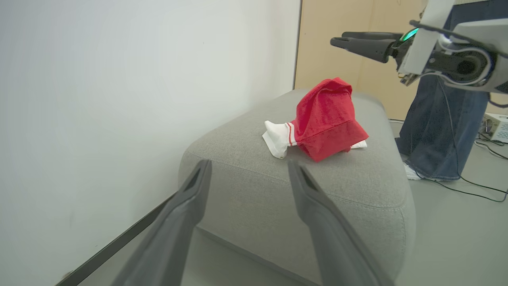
To fit around the red garment @ (326,119), the fingers should spread 11.2 centimetres.
Measured point to point, the woven seat @ (356,178) and the red garment @ (326,119) are 12.5 centimetres apart.
